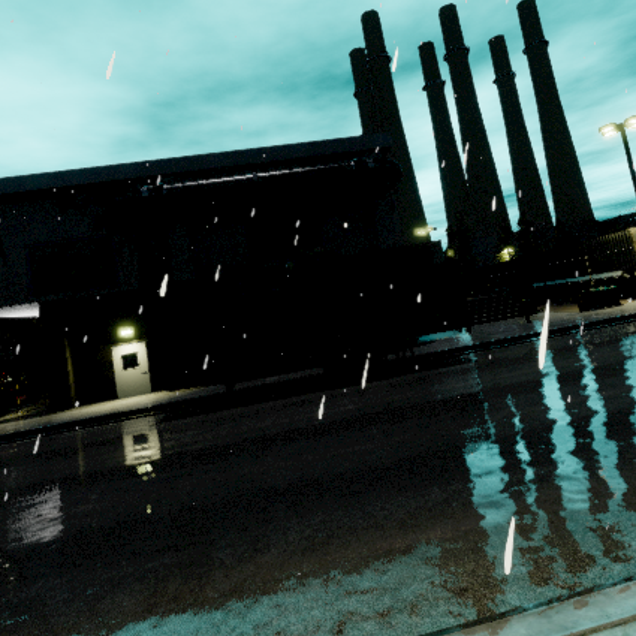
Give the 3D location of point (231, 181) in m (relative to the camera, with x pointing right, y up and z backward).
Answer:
(-4.00, 6.39, -21.59)

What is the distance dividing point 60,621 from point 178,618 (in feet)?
4.38

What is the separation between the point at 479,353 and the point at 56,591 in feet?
52.0

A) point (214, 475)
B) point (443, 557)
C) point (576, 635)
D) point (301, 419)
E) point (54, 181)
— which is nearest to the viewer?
point (576, 635)

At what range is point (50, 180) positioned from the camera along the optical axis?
21.3 meters

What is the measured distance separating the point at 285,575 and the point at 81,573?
2707mm

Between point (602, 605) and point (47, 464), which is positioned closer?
point (602, 605)

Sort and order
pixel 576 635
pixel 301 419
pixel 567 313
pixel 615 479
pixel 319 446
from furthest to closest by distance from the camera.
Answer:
pixel 567 313 > pixel 301 419 > pixel 319 446 > pixel 615 479 > pixel 576 635

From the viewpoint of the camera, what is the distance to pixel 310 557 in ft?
18.3

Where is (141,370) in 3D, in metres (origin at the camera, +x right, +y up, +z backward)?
(-8.18, -2.27, -22.89)

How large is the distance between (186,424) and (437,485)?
32.3 feet

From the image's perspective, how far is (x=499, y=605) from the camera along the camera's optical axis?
166 inches

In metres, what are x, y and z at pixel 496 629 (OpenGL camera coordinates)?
(1.21, -2.08, -3.50)

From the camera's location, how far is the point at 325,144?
74.4 feet

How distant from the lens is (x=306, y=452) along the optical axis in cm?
962

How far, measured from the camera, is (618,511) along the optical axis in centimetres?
530

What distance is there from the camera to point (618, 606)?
348 centimetres

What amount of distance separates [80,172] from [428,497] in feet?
69.9

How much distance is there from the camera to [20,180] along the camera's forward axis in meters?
21.1

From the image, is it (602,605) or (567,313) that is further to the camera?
(567,313)

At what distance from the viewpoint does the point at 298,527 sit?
6.39 meters

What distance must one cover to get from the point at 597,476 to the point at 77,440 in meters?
14.4

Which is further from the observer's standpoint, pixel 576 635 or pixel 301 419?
pixel 301 419
